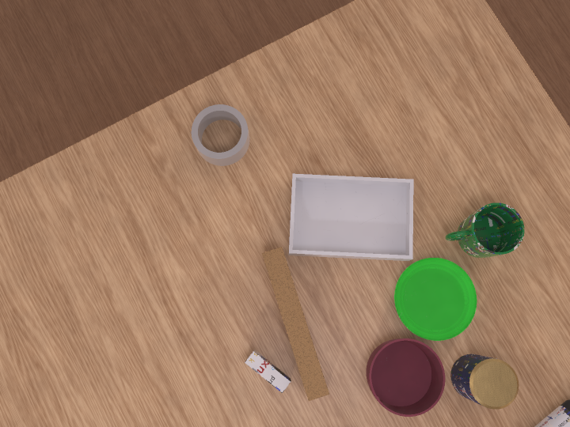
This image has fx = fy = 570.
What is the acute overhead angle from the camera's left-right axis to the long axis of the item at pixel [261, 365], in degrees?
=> 38 degrees
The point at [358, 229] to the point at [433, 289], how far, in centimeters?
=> 16 centimeters
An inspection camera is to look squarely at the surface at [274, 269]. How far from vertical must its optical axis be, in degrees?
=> 0 degrees
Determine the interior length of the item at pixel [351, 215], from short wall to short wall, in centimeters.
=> 20 centimeters
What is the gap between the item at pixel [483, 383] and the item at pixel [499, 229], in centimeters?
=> 16 centimeters
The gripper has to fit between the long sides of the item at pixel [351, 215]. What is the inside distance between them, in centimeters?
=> 13 centimeters
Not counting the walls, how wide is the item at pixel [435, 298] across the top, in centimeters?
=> 14 centimeters
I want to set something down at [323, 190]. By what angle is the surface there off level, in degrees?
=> 0 degrees
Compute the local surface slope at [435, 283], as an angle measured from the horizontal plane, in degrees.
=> 0 degrees
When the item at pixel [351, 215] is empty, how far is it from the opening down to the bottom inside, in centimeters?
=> 3 centimeters
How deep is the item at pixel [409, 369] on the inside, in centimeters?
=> 6 centimeters
